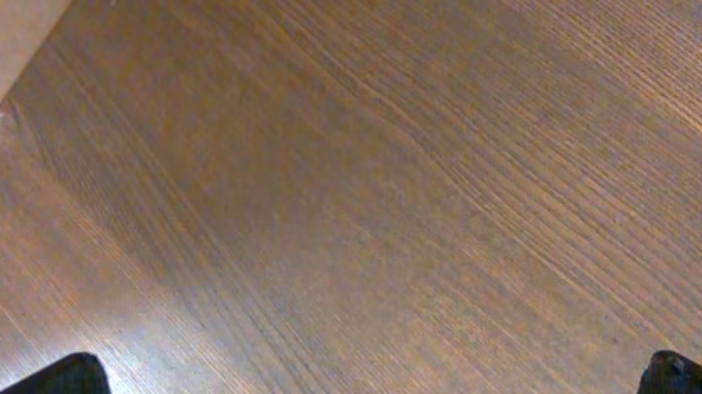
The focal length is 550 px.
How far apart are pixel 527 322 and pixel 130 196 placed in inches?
10.86

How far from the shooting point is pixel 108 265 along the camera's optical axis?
1.277 ft

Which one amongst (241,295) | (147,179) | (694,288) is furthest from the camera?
(147,179)

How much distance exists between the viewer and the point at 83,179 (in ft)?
1.312

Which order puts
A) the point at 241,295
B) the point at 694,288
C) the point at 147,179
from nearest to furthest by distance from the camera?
1. the point at 694,288
2. the point at 241,295
3. the point at 147,179

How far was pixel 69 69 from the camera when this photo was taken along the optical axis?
410 mm

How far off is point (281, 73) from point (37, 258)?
0.224 m

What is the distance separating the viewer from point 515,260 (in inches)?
12.31

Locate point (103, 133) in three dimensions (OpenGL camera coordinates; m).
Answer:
(-0.176, 0.045, -0.398)

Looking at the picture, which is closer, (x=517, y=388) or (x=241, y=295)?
(x=517, y=388)

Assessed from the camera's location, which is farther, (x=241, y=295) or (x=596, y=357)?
(x=241, y=295)

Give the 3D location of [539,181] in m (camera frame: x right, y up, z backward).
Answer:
(0.110, 0.009, -0.312)

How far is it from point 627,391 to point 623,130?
0.475 feet

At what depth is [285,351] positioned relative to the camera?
0.349 m

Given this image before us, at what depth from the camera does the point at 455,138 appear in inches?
12.87

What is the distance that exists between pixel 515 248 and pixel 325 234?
0.381ft

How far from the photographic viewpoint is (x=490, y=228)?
1.043 ft

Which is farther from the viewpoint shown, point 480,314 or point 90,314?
point 90,314

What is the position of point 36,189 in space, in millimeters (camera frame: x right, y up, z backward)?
(-230, 6, -411)

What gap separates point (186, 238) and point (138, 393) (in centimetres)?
10.9

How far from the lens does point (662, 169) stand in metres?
0.294

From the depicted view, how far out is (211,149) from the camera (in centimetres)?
37.3

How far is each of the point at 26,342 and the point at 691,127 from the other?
45.9 cm
